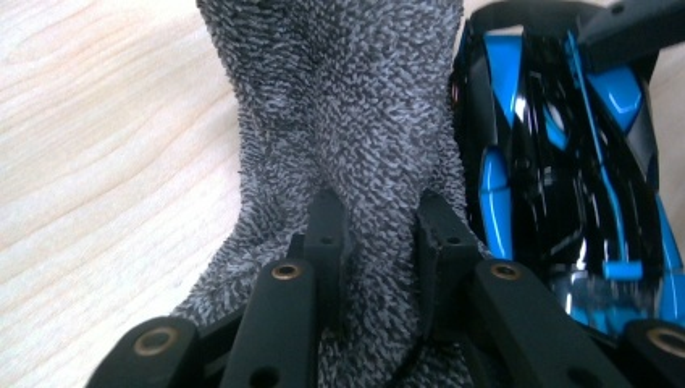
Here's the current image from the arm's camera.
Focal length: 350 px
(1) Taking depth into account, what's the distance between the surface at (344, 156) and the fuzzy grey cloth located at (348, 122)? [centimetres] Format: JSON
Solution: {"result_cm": 0.8}
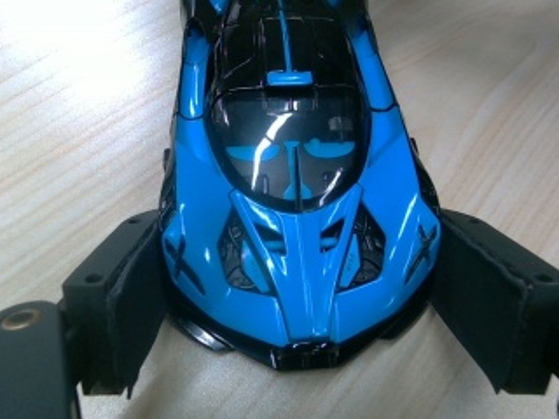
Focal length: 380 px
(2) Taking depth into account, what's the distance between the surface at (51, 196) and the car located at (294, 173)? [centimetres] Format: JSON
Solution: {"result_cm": 8.2}
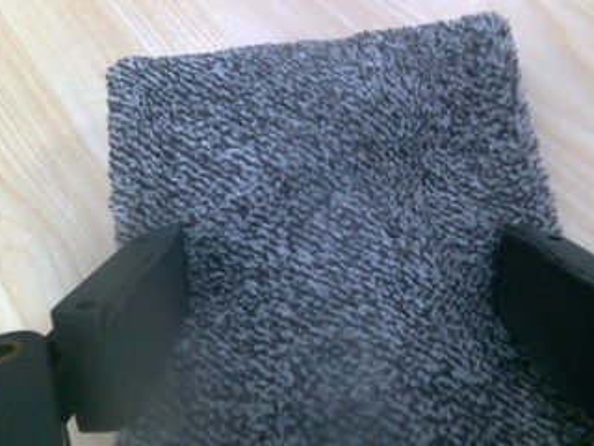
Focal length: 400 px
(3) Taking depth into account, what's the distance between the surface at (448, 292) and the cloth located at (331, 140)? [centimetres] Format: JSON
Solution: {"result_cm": 4.3}
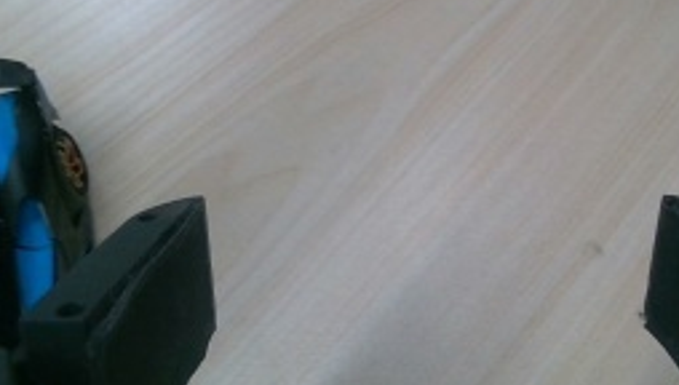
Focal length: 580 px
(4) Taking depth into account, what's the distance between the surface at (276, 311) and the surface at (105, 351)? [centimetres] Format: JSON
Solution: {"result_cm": 10.3}
